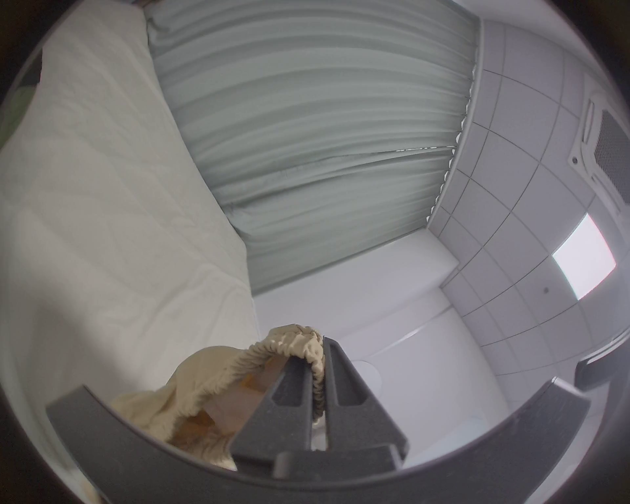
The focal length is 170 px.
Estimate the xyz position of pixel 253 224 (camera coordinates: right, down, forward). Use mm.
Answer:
(-522, -237, 1385)

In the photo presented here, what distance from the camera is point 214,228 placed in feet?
3.122

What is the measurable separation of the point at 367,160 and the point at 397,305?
1.800m

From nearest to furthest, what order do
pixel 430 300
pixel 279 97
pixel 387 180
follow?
pixel 279 97 < pixel 387 180 < pixel 430 300

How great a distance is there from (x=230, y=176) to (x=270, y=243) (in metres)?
0.721

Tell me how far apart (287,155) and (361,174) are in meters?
0.655

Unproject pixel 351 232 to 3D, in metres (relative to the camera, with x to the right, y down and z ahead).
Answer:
(0.414, -0.231, 1.892)

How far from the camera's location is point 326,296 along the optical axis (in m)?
2.048

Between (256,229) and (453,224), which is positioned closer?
(256,229)

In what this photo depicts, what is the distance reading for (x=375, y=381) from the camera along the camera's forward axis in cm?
186.1

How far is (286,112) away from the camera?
2.853ft

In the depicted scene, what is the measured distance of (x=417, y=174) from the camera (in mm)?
1561

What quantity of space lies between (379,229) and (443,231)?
44.55 inches

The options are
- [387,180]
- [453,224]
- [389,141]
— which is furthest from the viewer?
[453,224]

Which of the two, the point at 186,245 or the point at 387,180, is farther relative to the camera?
the point at 387,180

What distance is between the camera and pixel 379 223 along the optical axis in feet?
6.416

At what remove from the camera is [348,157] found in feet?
4.004

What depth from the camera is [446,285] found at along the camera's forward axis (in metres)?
2.369

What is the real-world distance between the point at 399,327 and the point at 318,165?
2.341 metres

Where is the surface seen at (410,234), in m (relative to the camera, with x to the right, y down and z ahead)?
(1.475, -0.275, 2.417)

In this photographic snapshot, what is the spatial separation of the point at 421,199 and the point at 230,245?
221.9cm

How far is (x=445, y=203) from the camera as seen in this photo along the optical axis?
197.7cm

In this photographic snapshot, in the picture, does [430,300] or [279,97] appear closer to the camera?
[279,97]
